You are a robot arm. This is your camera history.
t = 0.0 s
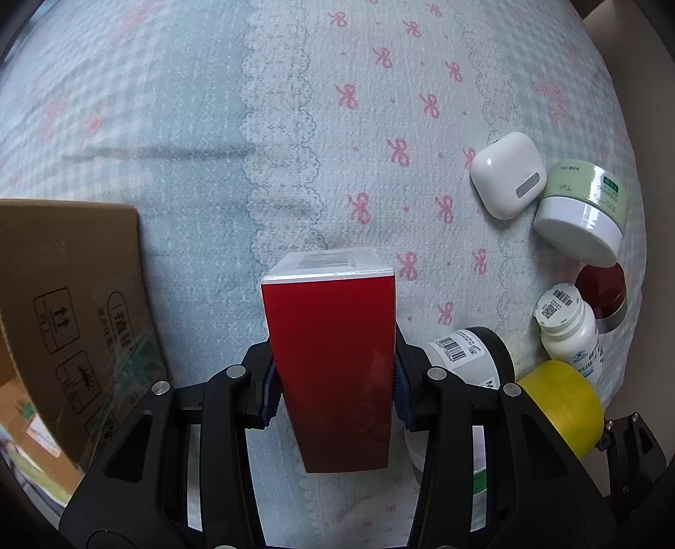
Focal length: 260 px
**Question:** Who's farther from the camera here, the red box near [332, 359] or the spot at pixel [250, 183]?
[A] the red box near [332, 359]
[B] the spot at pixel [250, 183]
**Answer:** B

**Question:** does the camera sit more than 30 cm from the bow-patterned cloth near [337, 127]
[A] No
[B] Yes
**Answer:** A

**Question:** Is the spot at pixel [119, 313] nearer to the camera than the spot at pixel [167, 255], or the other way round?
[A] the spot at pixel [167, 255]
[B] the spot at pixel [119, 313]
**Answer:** B

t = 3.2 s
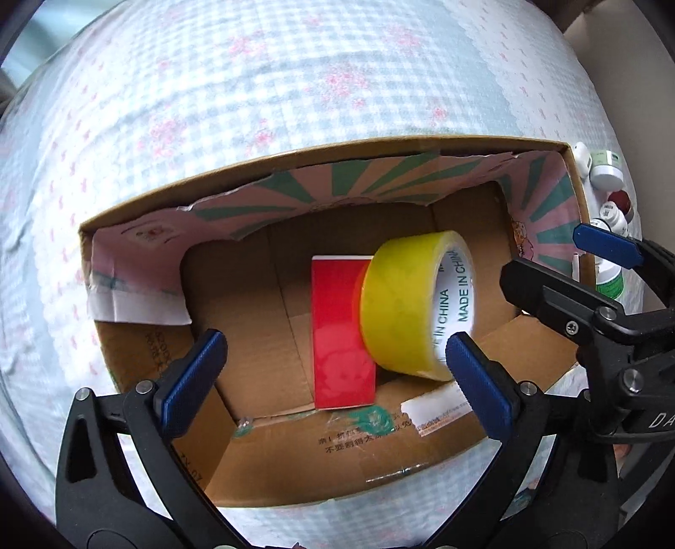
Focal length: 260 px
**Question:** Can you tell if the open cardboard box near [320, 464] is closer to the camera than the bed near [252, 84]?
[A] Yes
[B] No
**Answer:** A

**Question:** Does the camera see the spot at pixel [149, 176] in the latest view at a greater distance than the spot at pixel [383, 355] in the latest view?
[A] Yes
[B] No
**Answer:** A

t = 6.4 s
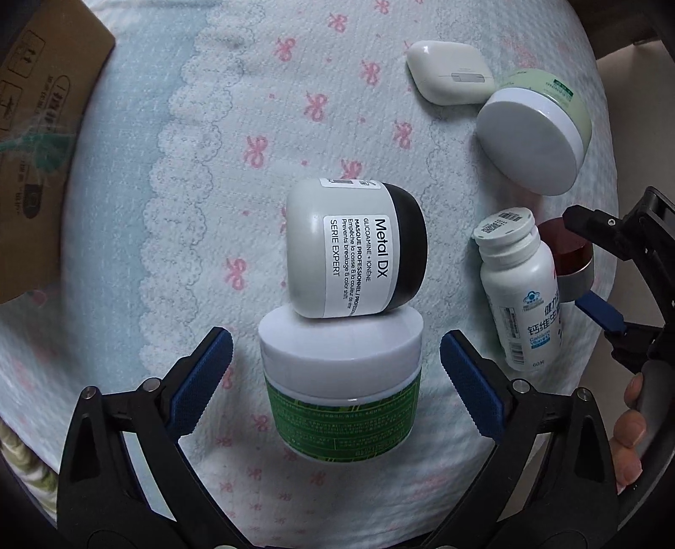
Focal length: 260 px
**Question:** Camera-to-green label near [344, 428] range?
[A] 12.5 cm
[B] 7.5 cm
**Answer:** B

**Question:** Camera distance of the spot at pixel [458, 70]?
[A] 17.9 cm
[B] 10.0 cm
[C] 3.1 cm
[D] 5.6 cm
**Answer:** B

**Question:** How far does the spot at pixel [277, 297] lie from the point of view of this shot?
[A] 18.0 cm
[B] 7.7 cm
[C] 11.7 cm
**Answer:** C

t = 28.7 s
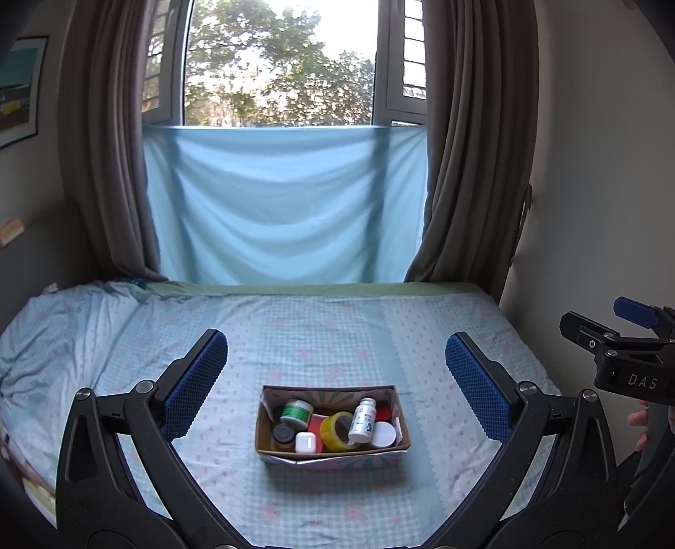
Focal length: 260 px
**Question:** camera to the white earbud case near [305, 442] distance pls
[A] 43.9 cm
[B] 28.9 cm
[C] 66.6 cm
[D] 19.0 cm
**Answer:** A

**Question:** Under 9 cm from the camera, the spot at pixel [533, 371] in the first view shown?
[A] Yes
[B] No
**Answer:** B

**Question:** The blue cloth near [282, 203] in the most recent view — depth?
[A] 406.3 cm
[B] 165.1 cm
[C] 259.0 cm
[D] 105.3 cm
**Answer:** D

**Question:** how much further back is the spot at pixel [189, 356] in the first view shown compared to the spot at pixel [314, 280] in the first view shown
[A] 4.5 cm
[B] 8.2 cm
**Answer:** A

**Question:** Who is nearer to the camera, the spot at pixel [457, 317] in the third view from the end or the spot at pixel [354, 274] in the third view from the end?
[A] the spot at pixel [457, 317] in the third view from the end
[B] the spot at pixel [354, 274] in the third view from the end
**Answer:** B

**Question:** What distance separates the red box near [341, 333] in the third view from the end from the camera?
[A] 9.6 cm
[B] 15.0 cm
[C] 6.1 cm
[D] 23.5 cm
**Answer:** B

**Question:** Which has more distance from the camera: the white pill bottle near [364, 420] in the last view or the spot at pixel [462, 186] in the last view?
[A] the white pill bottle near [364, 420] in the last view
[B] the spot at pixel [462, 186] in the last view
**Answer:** B

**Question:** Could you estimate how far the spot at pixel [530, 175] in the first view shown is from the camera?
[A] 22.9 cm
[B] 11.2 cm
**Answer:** B

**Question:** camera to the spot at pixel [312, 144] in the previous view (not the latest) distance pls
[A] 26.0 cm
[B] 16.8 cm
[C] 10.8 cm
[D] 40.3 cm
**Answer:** C

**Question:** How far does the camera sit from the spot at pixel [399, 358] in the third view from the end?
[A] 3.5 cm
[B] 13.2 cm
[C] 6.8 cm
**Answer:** B

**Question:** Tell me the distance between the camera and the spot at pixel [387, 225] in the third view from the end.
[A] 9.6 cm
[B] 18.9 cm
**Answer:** B

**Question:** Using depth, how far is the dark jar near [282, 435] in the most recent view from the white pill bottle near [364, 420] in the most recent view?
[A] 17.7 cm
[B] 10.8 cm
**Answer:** A

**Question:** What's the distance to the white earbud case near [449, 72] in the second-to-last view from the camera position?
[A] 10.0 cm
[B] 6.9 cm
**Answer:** A

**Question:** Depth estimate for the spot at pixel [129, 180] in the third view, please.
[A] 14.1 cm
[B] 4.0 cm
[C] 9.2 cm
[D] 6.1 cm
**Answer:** C

